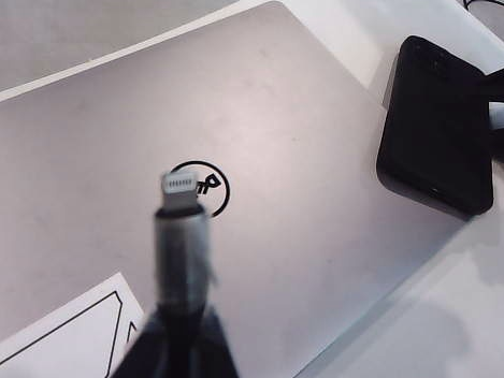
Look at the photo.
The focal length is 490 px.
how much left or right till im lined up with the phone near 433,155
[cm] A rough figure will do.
right: 15 cm

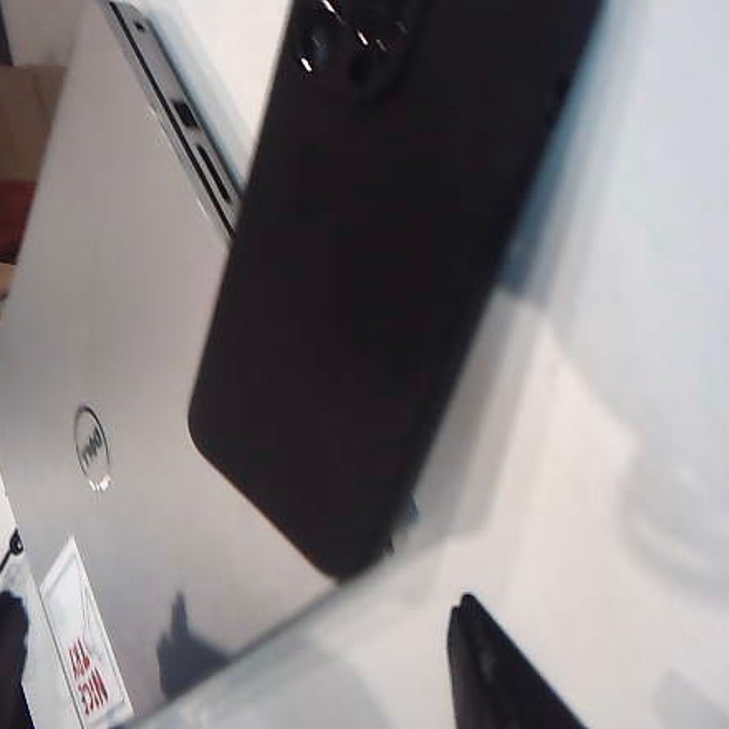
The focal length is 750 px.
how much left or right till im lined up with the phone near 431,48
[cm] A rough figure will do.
right: 3 cm

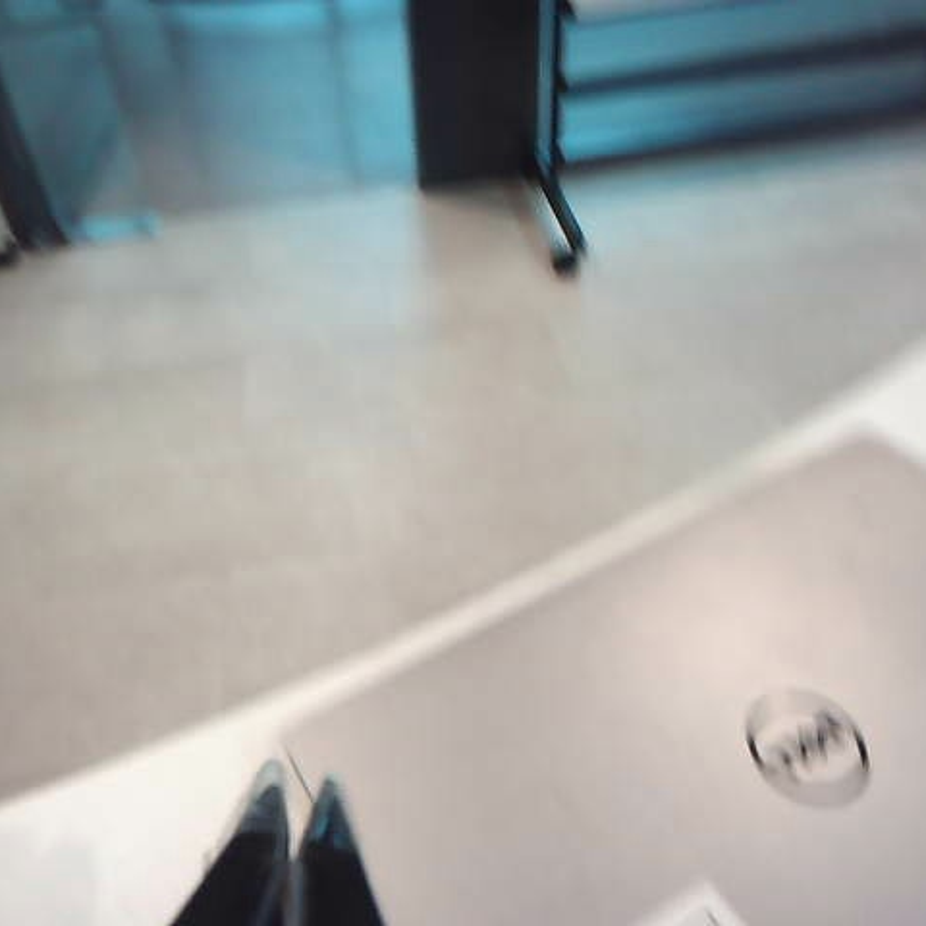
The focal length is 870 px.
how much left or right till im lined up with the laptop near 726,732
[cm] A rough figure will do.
right: 14 cm

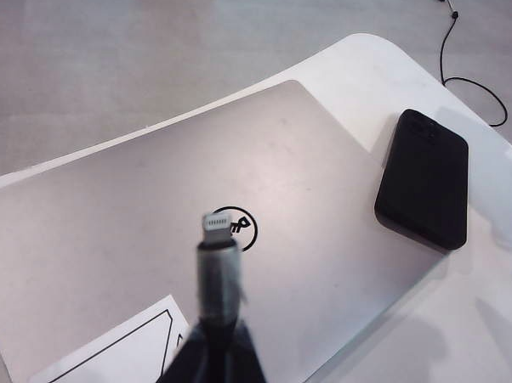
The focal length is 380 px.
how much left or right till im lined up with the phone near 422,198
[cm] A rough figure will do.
right: 15 cm

